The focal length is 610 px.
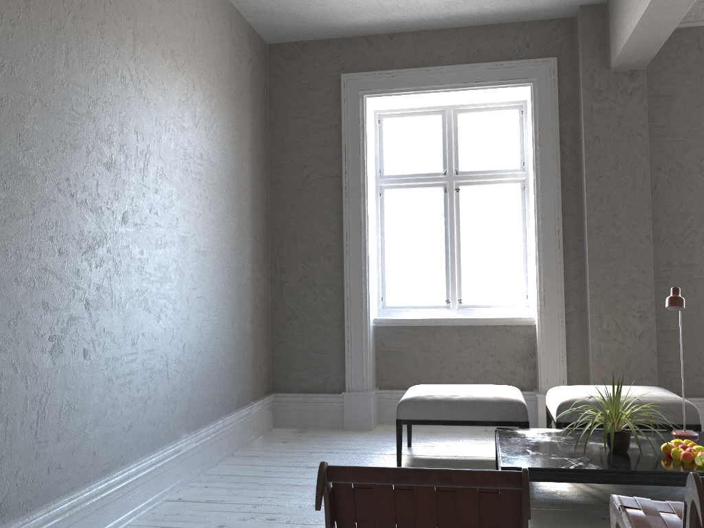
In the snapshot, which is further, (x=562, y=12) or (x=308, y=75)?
(x=308, y=75)

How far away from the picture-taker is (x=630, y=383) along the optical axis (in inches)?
177

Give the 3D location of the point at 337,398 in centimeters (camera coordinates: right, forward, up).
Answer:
(-34, 502, -111)

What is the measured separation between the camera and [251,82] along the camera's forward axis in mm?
4910

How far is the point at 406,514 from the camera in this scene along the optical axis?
1545 mm

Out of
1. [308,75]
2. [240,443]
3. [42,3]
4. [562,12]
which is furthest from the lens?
[308,75]

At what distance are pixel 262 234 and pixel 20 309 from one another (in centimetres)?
275

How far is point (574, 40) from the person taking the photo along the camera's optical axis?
4.87 meters

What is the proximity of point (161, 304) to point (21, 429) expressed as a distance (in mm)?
1155

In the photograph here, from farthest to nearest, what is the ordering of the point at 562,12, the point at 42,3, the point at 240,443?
the point at 562,12 > the point at 240,443 > the point at 42,3

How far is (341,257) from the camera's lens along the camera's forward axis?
5111 millimetres

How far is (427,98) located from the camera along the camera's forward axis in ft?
17.0

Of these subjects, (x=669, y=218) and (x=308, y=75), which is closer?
(x=669, y=218)

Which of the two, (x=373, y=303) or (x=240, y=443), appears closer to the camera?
(x=240, y=443)

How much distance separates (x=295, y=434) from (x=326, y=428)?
29cm

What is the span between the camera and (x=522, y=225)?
207 inches

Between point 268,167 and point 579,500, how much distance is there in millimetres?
3526

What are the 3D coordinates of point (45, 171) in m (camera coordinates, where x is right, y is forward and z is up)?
(-1.39, 2.54, 0.39)

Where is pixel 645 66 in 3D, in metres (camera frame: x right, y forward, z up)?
(1.99, 4.54, 1.47)

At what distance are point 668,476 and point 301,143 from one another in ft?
12.2

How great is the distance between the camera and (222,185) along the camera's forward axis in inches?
169

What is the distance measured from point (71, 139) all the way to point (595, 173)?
3561 millimetres

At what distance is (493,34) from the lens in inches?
196
